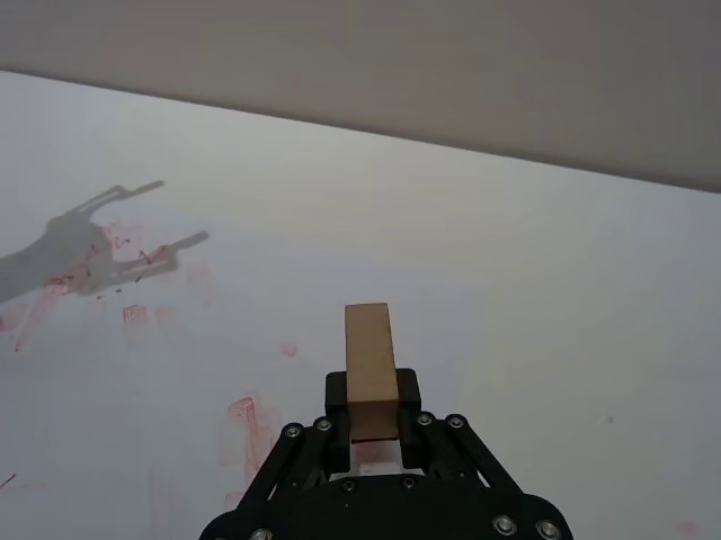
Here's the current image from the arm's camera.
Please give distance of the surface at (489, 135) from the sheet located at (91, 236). My estimate is 325 mm.
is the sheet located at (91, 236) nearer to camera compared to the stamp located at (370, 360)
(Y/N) N
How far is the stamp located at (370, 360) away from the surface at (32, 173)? ~339 mm
